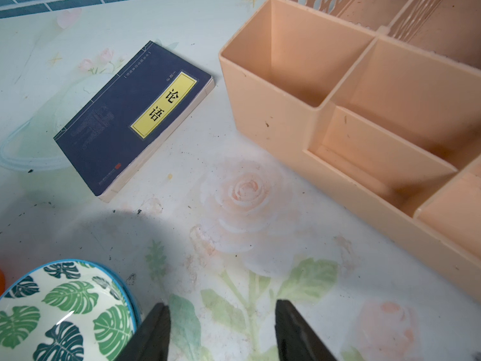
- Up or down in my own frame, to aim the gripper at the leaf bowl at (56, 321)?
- Down.
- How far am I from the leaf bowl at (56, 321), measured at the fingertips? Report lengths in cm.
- 17.8 centimeters.
